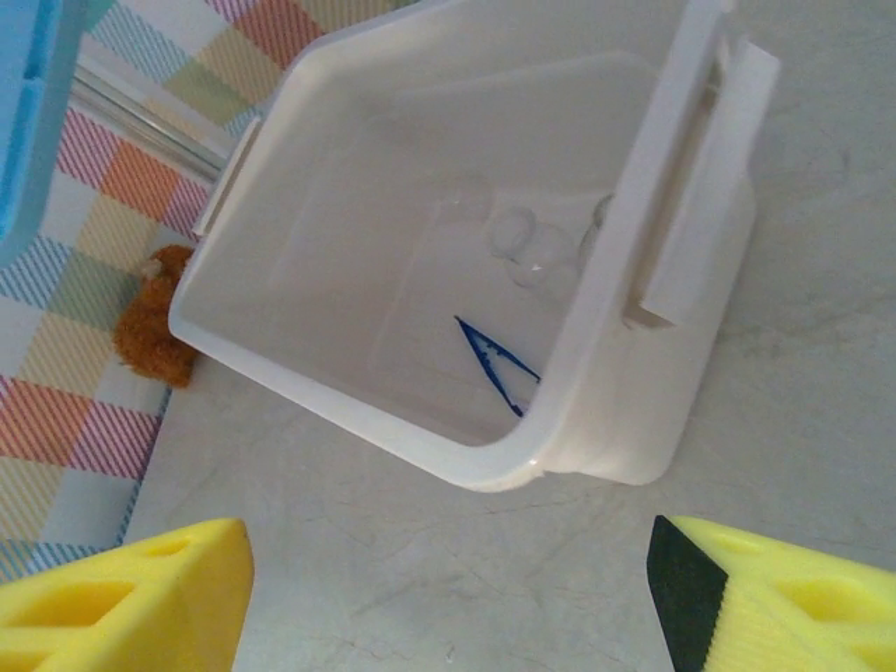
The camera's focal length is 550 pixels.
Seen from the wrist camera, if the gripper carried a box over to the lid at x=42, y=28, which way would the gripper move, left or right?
Left.

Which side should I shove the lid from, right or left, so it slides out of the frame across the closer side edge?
Right.

